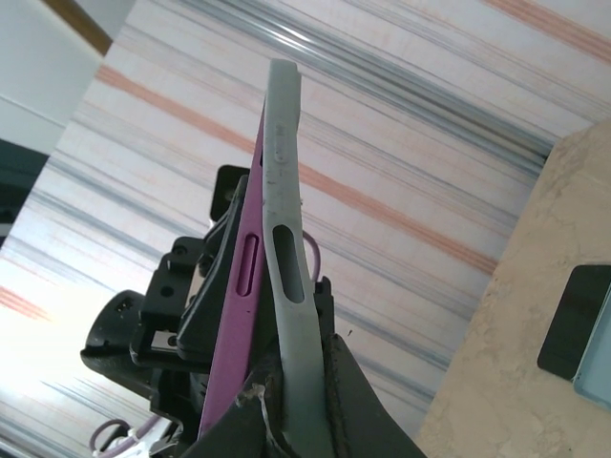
**Question:** Of the point at column 132, row 68 and the purple phone seen at column 241, row 315, which one is farther from the camera?
**Answer:** The point at column 132, row 68

**Question:** What's the distance from my viewpoint to the pale grey phone case seen at column 284, row 219, in meters? Roughly is fine.
**Answer:** 0.10 m

**Question:** Out of the point at column 563, row 425 and the point at column 368, row 243, which is closer in?
**Answer:** The point at column 563, row 425

**Question:** Which one is closer up, the point at column 455, row 74 or the point at column 237, row 326?
**Answer:** The point at column 237, row 326

**Question:** Less than 1 m between the lens and the point at column 213, row 69? Reply YES or NO.
**Answer:** YES

**Question:** What's the distance from my viewpoint to the point at column 70, row 302, in meters? Roughly is fine.
**Answer:** 0.80 m

